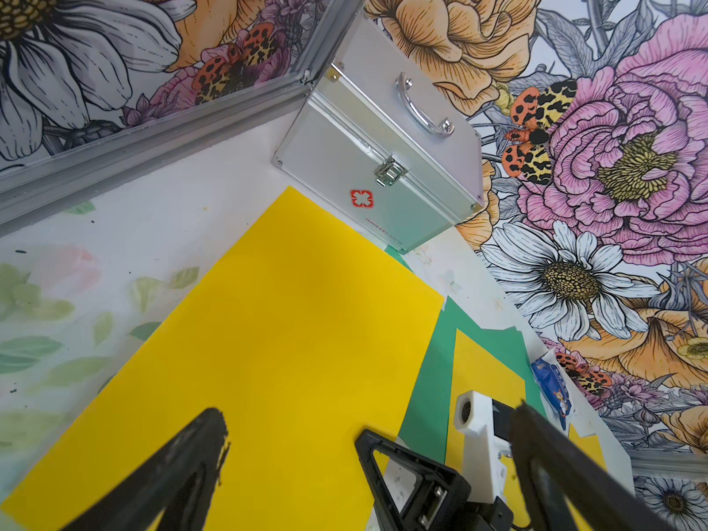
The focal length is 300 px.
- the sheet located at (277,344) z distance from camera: 24.5 cm
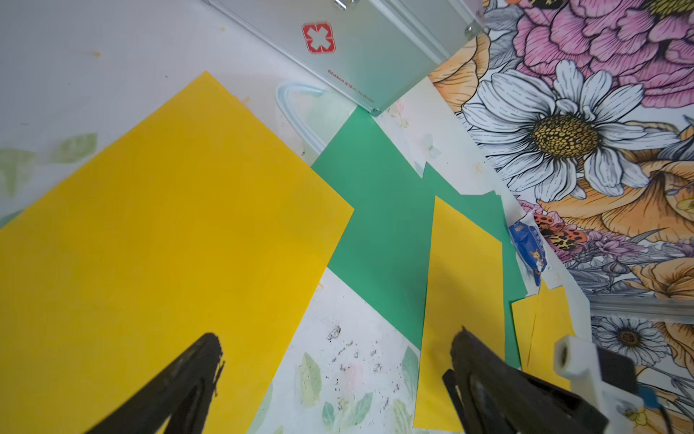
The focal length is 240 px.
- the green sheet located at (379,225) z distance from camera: 31.9 cm
